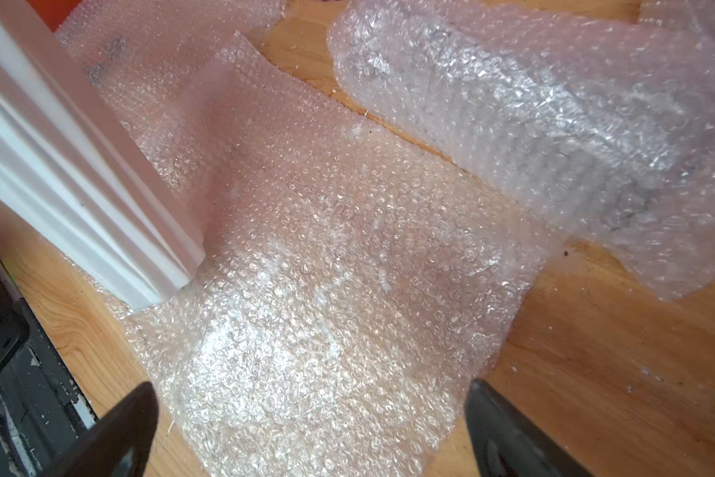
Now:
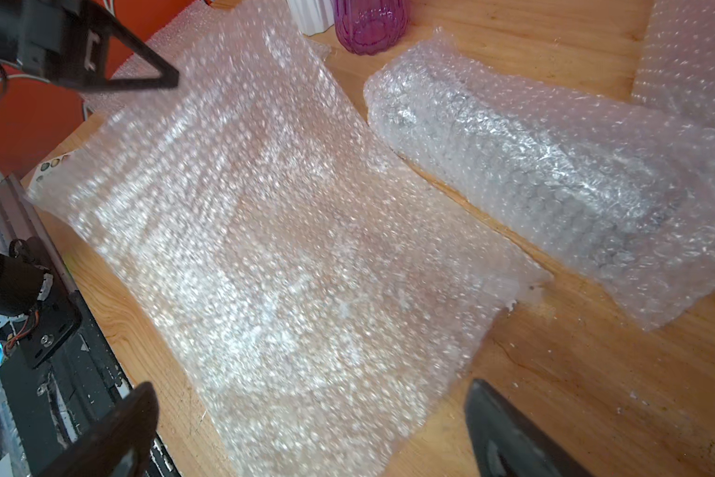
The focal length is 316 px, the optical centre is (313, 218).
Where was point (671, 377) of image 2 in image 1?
[688, 347]
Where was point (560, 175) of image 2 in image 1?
[565, 122]
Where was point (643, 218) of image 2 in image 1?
[671, 170]
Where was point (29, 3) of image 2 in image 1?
out of view
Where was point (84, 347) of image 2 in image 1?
[35, 362]
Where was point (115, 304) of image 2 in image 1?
[65, 310]
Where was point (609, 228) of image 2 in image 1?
[627, 185]
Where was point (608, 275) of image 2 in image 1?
[623, 241]
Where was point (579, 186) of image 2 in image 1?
[590, 135]
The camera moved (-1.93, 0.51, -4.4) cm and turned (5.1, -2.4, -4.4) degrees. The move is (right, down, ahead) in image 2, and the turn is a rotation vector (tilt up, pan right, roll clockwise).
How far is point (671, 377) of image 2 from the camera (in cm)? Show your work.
In image 1: (688, 347)
Lens distortion: small, but non-square pixels can throw off triangulation
Estimated depth ≈ 22.0 cm
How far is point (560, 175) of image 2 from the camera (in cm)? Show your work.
In image 1: (565, 122)
Lens distortion: small, but non-square pixels can throw off triangulation
Estimated depth ≈ 21.3 cm
